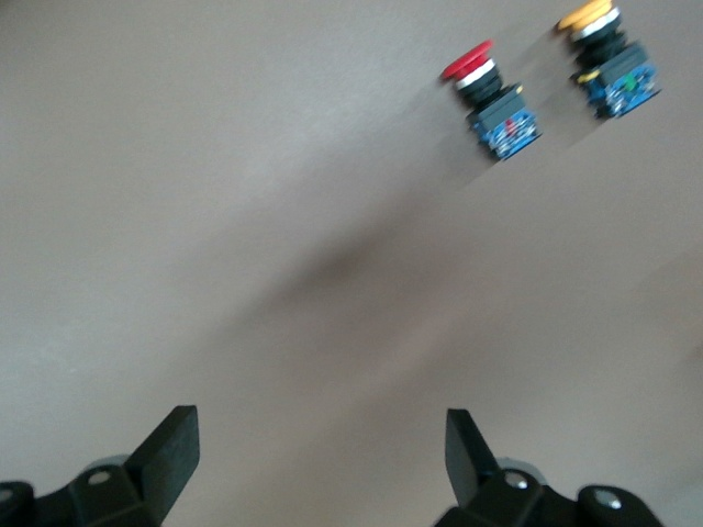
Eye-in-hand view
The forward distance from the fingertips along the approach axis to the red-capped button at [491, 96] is 15.6 cm.
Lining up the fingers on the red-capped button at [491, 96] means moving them 11.0 cm to the right and 16.3 cm up.
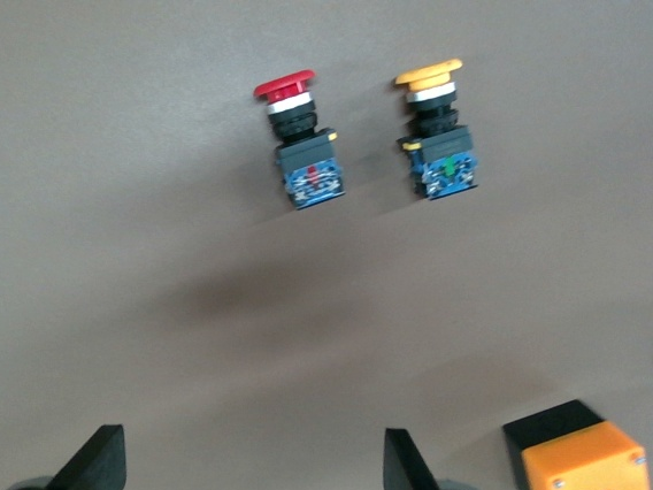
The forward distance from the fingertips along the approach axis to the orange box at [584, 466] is 14.4 cm.
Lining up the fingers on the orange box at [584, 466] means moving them 22.8 cm to the right and 9.5 cm down.
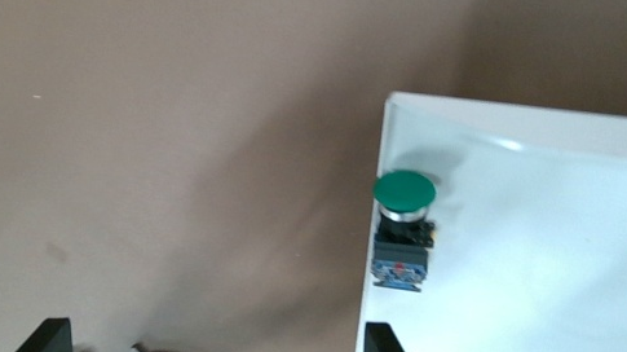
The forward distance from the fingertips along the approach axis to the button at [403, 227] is 15.0 cm.
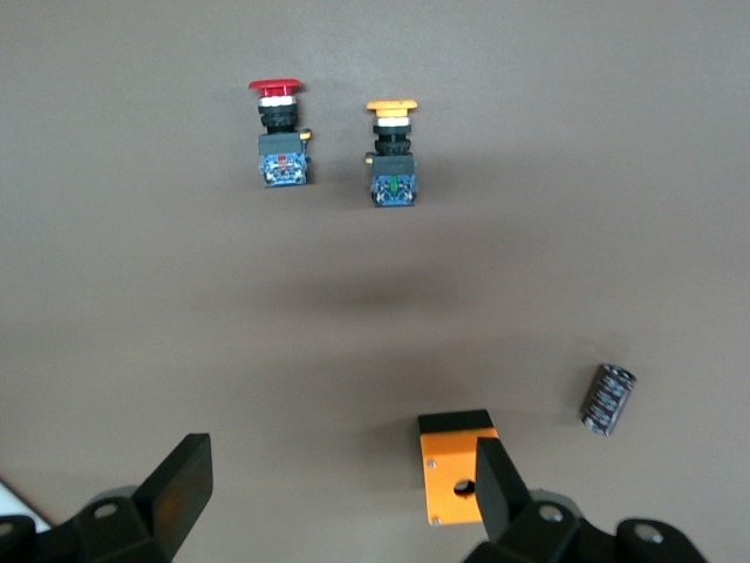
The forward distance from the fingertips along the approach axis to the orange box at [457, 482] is 22.6 cm.
